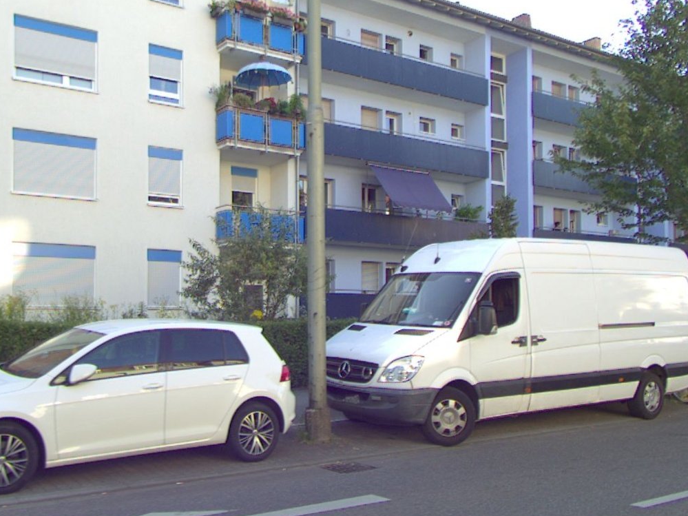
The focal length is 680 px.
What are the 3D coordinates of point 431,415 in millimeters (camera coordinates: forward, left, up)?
(8481, -1038, -1853)

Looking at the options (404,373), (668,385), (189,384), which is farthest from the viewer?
(668,385)

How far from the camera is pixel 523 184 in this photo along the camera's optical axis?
2981cm

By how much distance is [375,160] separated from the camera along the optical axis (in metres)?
24.6

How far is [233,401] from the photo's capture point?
22.9 feet

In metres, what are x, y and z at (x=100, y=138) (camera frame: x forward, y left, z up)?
(18.03, 6.70, 3.20)

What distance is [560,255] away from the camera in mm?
10221

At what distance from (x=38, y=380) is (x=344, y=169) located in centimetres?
1988

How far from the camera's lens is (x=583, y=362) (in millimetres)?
10278

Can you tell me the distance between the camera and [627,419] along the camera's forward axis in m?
10.3

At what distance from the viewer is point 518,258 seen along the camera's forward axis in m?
9.60

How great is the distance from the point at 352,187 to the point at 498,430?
54.9ft

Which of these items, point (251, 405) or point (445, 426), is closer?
point (251, 405)

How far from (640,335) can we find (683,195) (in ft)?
19.7

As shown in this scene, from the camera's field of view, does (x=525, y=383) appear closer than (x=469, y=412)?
No

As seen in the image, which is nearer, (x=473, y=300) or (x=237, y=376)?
(x=237, y=376)

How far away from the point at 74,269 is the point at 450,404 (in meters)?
12.4

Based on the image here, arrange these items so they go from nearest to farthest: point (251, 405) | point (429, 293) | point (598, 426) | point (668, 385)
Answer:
point (251, 405), point (598, 426), point (429, 293), point (668, 385)

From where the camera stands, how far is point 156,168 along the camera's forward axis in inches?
754

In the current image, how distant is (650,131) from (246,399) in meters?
9.58

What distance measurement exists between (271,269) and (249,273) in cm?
145

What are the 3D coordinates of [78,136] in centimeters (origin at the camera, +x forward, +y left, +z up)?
(1767, 720, 321)

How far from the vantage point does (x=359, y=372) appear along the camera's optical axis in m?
8.56
